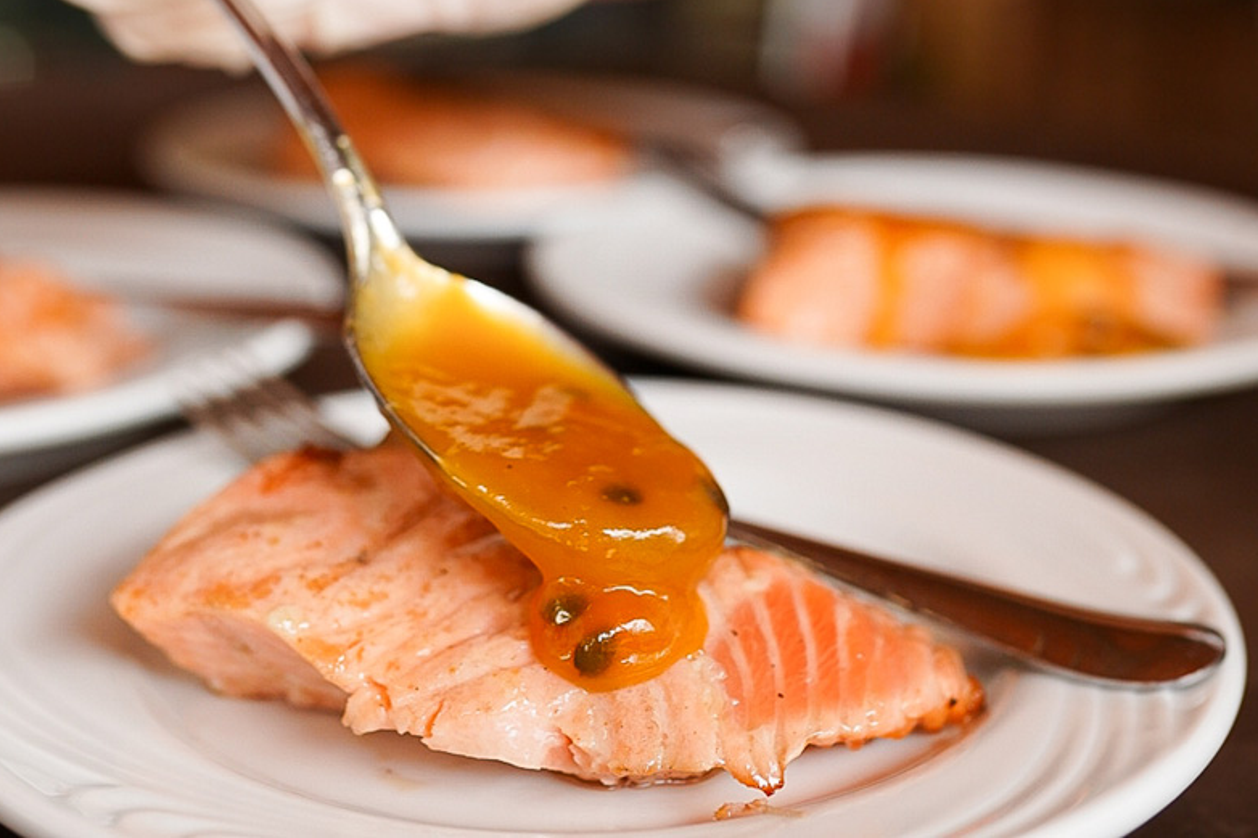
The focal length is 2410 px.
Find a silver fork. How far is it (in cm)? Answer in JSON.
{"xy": [898, 583], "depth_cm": 49.0}
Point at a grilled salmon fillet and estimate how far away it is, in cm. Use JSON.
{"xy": [467, 653], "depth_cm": 46.2}
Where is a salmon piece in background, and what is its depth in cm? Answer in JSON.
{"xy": [972, 288], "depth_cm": 69.2}
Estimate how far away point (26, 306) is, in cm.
64.5
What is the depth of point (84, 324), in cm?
65.2
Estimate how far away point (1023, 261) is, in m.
0.700
